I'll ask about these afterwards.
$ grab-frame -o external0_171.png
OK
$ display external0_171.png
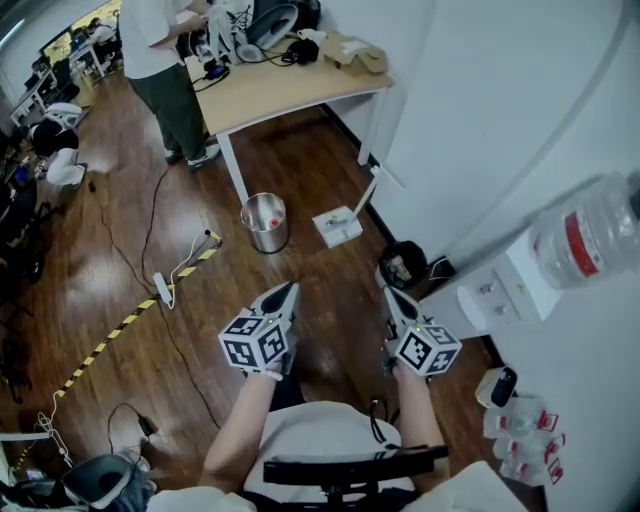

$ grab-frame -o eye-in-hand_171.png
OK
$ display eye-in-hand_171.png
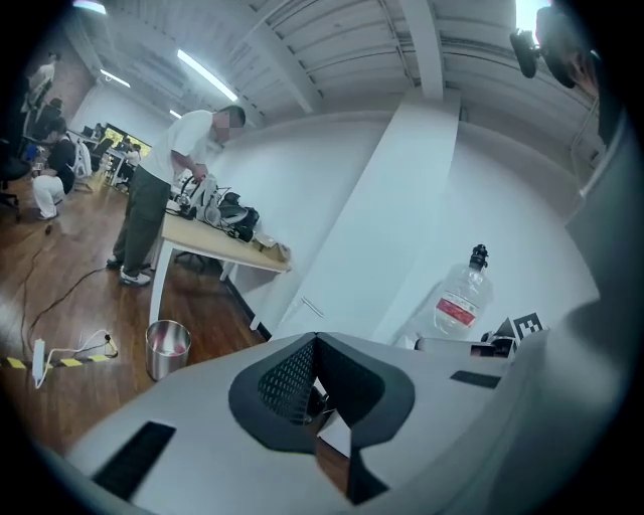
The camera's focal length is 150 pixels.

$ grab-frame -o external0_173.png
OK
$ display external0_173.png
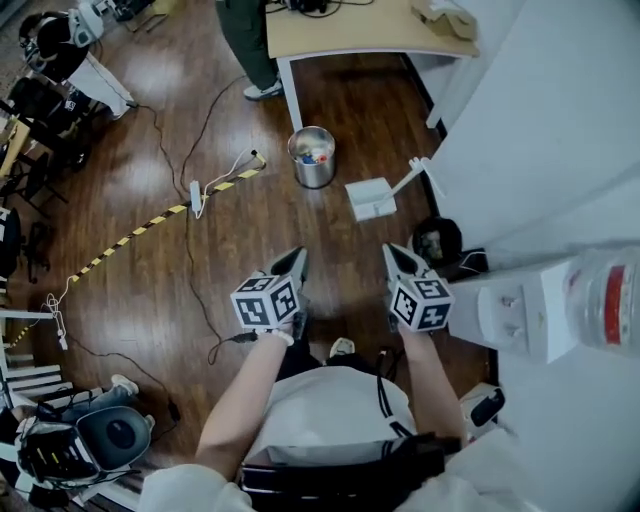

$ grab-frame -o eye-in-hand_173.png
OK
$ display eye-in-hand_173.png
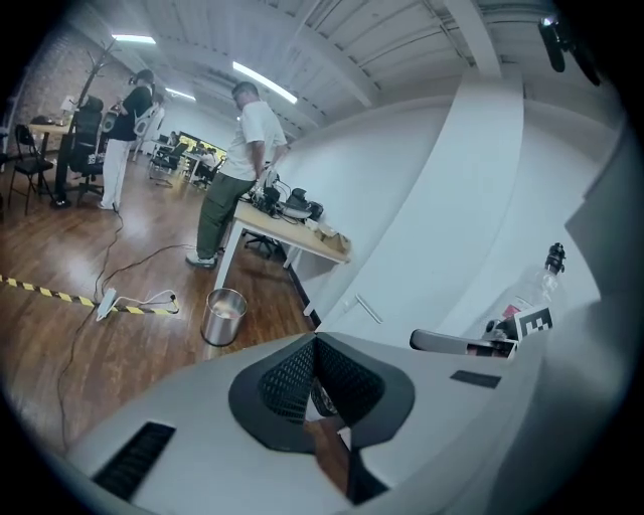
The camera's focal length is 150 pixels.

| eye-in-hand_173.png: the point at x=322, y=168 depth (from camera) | 240 cm |
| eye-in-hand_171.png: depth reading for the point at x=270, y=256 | 128 cm |
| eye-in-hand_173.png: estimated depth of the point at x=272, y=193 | 114 cm |
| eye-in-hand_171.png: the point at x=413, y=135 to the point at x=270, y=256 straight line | 151 cm |
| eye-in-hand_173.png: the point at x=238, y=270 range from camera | 160 cm |
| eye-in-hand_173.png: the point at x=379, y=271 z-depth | 86 cm |
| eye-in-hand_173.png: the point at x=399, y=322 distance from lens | 68 cm |
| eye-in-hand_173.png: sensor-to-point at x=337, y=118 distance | 251 cm |
